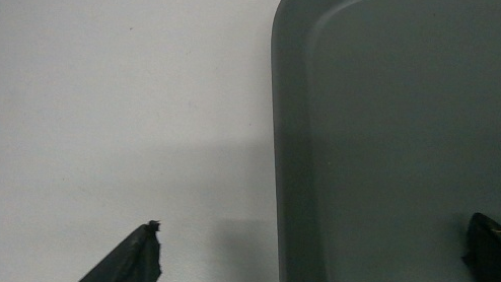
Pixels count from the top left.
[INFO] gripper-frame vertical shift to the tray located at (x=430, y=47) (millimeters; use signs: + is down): -31
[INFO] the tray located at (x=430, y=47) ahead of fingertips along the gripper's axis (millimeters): 51
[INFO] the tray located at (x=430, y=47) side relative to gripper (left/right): right
